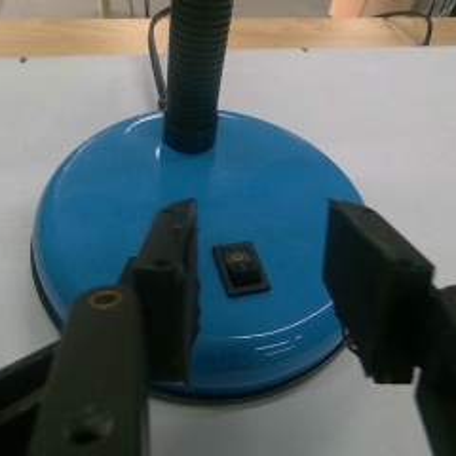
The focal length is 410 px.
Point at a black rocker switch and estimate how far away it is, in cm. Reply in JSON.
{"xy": [244, 276], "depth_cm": 14.1}
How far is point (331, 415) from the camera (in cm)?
14.2
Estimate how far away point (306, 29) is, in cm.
40.9
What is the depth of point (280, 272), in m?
0.15
